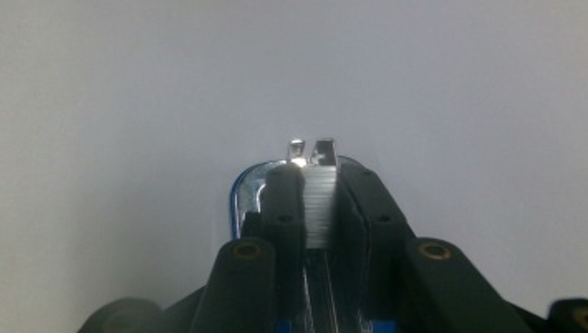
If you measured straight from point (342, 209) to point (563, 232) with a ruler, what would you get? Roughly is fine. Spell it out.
Twelve centimetres

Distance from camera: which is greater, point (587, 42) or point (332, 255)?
Point (587, 42)

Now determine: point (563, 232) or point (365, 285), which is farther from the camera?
Point (563, 232)

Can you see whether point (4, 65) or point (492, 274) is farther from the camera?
Point (4, 65)

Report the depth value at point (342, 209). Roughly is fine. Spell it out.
Nine centimetres

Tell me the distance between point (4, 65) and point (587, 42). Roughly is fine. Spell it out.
Twenty-nine centimetres

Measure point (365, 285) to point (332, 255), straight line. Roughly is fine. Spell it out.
Two centimetres

